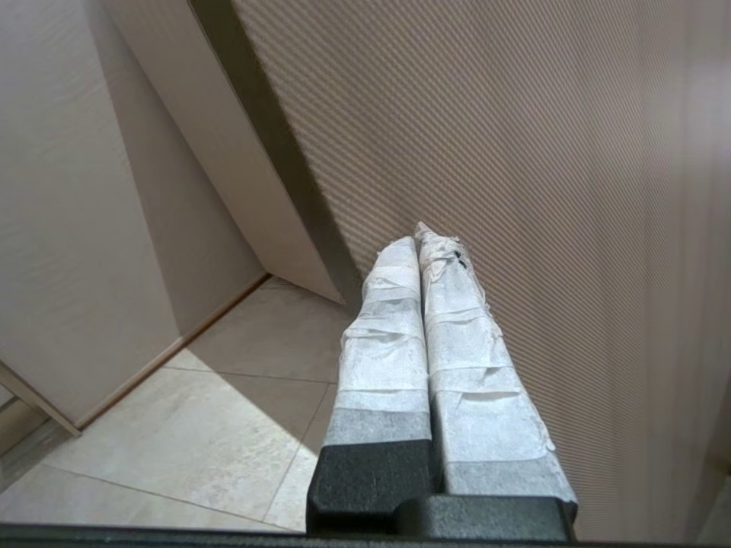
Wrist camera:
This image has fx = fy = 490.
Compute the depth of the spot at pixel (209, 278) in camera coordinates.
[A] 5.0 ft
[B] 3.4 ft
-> [A]
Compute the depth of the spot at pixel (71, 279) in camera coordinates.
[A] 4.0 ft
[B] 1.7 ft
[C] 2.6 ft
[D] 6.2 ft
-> [A]
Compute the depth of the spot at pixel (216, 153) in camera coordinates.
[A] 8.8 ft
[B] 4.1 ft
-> [B]
